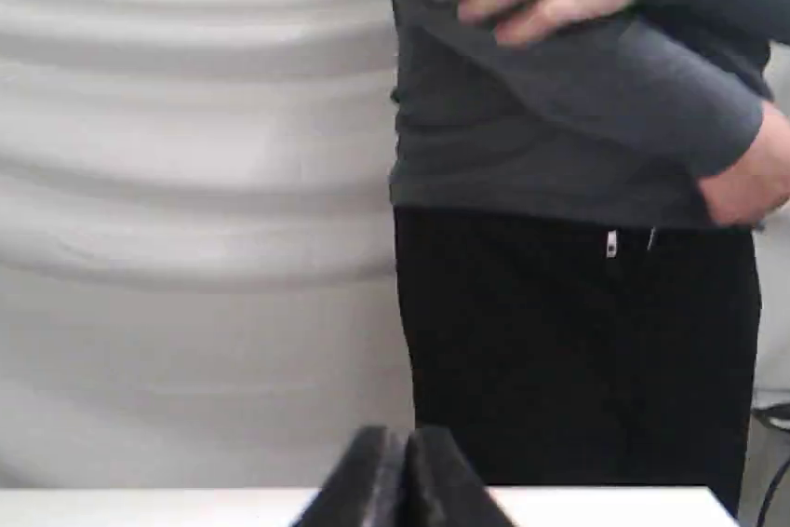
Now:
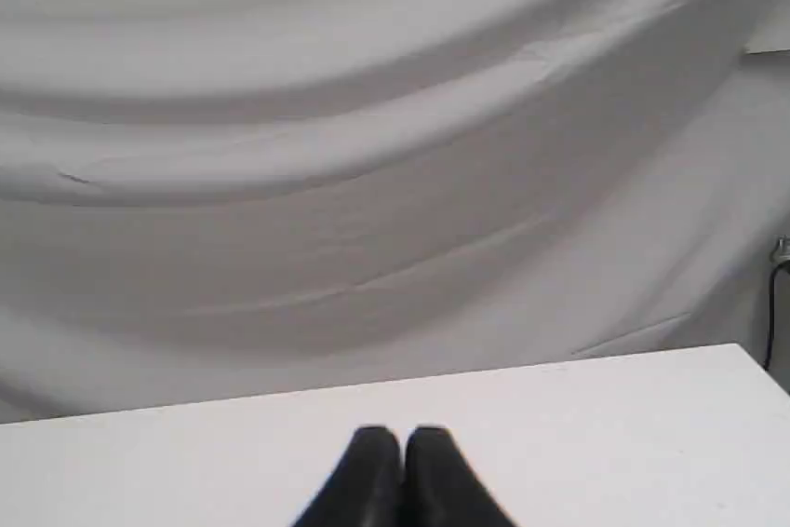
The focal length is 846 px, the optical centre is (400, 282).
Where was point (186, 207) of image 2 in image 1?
[178, 290]
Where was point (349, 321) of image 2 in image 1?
[323, 421]
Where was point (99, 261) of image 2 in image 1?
[83, 333]
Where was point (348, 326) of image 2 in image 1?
[322, 426]
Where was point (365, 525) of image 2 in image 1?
on the gripper
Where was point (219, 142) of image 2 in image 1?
[219, 232]
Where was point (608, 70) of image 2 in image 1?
hidden
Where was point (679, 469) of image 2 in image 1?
out of view
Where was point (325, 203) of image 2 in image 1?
[314, 302]
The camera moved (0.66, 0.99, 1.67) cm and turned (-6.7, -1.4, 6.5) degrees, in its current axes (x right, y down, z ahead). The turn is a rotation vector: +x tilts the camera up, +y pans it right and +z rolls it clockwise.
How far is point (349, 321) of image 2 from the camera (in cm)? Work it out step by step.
Same point in image 1: (323, 421)
Lens distortion: small
Without the rotation = (323, 421) rotated by (6.7, 1.4, -6.5) degrees = (355, 327)
Disparity in x = 355 - 349 = 6 px, too small to triangulate
Depth by eye ≈ 113.5 cm
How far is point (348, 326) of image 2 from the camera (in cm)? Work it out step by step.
Same point in image 1: (322, 426)
Lens distortion: small
Without the rotation = (322, 426) rotated by (6.7, 1.4, -6.5) degrees = (355, 332)
Disparity in x = 355 - 348 = 7 px, too small to triangulate
Depth by eye ≈ 113.8 cm
